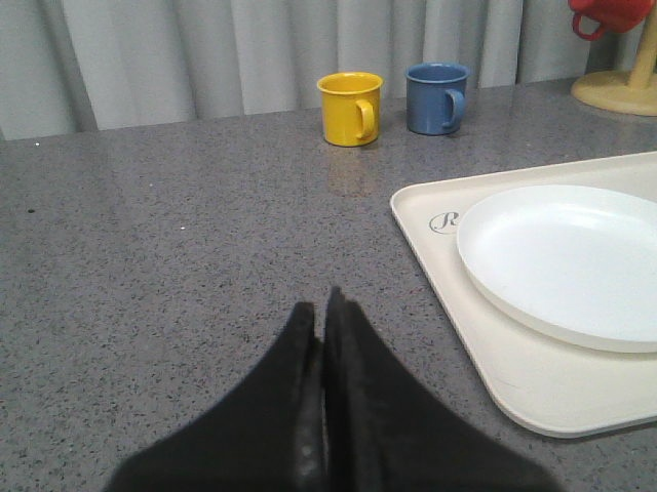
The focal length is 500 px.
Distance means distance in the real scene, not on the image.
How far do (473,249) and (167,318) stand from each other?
0.234m

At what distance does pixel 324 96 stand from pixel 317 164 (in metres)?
0.082

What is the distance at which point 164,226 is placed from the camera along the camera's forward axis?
0.462 metres

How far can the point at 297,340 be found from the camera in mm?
96

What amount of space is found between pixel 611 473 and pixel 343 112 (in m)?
0.423

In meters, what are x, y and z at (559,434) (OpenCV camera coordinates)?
(0.118, 0.108, 0.259)

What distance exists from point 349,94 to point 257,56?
0.589ft

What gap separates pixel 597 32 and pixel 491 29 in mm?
139

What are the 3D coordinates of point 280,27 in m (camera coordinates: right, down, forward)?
(-0.062, -0.251, 0.647)

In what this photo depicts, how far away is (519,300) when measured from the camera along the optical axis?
1.140 feet

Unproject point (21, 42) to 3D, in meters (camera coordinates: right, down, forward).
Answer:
(-0.370, -0.217, 0.608)

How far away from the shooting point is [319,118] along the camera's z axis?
2.217ft

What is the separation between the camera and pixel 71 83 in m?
0.663

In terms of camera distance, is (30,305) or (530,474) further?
(30,305)

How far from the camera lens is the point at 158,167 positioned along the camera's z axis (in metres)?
0.569

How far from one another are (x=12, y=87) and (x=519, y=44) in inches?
26.72

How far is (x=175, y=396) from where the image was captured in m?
0.300

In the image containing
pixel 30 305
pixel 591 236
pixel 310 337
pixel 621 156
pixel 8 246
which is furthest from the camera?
pixel 621 156

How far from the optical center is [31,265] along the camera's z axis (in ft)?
1.379

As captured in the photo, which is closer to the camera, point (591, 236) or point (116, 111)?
point (591, 236)

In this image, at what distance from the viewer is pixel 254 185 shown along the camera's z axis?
0.521 meters

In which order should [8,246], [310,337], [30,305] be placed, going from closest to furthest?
[310,337], [30,305], [8,246]
